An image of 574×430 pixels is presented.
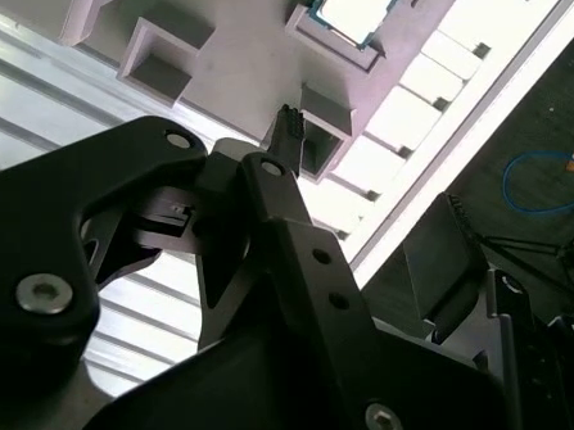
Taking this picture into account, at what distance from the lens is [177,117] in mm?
337

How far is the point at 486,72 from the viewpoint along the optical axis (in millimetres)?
303

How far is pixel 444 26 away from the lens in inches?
11.38

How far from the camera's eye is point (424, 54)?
0.30m

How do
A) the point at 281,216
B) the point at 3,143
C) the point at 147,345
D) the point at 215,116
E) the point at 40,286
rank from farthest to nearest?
the point at 147,345, the point at 3,143, the point at 215,116, the point at 281,216, the point at 40,286

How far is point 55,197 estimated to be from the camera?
0.272ft

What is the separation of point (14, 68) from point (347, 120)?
0.689 feet

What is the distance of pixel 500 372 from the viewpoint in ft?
0.28

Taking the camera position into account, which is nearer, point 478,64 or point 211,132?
point 478,64

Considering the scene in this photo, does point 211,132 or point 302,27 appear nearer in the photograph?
point 302,27

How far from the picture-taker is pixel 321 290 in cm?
8.2

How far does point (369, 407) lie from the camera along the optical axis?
66 millimetres

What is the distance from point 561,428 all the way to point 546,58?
0.28 m

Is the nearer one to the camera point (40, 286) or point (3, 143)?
point (40, 286)

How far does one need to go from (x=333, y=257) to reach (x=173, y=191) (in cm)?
3.7

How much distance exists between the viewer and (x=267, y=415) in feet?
0.22

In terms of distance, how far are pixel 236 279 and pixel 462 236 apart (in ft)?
0.22

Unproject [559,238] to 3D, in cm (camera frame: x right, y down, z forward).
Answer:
(76.2, 6.5, 136.0)

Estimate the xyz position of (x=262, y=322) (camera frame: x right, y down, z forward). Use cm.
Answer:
(-0.4, 1.8, 8.4)

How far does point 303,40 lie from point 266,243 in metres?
0.22

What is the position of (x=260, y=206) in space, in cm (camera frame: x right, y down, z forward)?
(-0.5, -0.2, 10.3)

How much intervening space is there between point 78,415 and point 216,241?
56 mm

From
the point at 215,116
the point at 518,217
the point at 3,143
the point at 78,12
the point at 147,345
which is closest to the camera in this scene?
the point at 78,12
